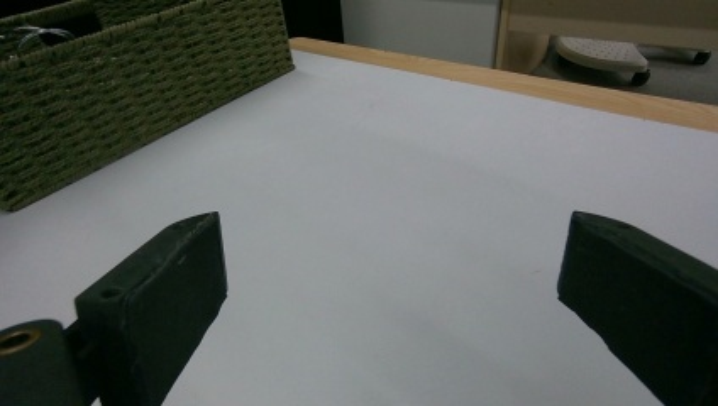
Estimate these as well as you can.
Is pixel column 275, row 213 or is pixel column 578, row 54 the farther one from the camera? Pixel column 578, row 54
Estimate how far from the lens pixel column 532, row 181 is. About 292mm
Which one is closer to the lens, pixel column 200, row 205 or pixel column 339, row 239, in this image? Pixel column 339, row 239
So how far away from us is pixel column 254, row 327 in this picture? About 225mm
